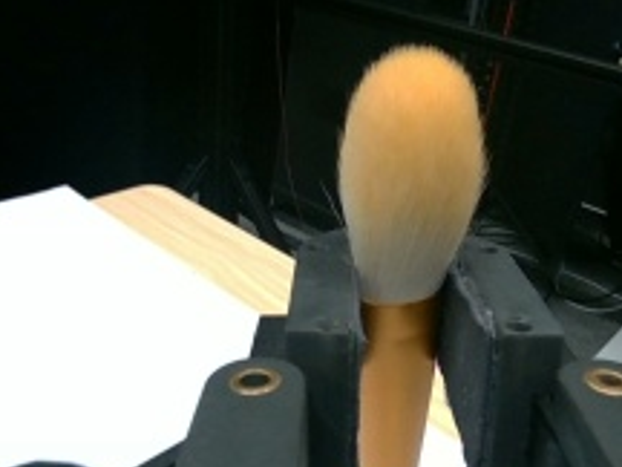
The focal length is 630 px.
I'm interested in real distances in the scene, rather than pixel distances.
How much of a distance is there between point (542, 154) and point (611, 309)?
52.0cm

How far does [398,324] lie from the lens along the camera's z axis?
3.69 inches

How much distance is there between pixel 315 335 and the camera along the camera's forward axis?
0.074 metres

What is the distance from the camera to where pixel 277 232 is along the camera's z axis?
166.0 cm

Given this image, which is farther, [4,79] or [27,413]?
[4,79]

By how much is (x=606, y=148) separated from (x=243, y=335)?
163.4cm

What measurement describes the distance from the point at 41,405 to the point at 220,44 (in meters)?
1.207

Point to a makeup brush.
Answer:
[407,191]

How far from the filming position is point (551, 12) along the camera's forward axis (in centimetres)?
175.4

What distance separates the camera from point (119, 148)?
1536mm

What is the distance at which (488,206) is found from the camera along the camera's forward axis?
2.081 m

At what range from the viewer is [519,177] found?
6.469 feet

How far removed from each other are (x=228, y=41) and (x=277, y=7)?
0.456 ft

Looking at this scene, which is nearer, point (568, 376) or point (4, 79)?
point (568, 376)

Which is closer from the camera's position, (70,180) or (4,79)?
(4,79)

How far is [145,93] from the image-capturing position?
1537 mm

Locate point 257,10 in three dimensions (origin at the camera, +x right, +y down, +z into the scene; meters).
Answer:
(-0.121, -0.518, 1.472)

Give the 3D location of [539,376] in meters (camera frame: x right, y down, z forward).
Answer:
(0.027, 0.017, 0.073)
